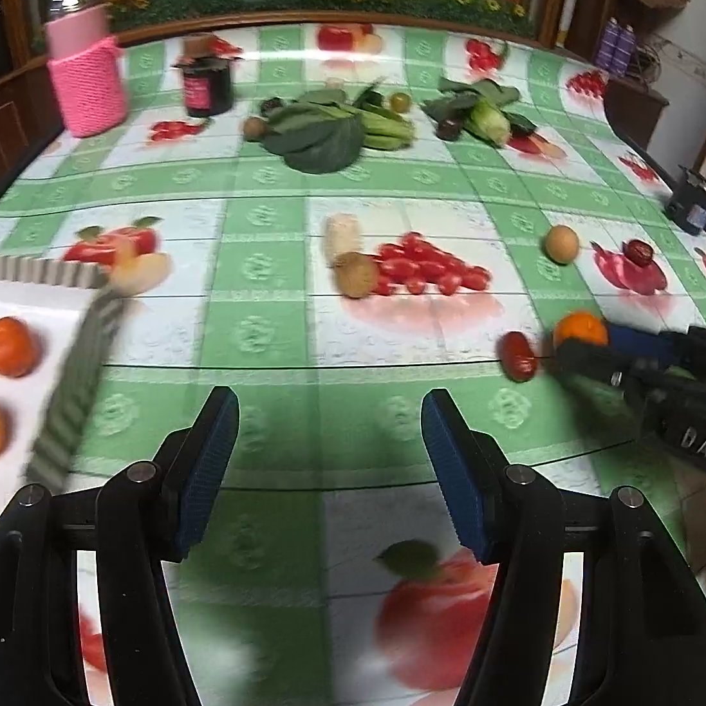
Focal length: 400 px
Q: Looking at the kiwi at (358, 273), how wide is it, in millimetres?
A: That'd be about 25 millimetres.
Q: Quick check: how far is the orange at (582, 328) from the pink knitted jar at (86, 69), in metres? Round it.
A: About 0.47 metres.
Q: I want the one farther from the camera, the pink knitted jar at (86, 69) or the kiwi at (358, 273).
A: The pink knitted jar is farther.
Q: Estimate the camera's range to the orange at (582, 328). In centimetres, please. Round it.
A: It's 17 centimetres away.
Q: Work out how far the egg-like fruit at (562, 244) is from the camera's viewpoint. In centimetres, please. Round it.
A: That's 24 centimetres.
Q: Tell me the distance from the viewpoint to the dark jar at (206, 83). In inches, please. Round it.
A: About 14 inches from the camera.
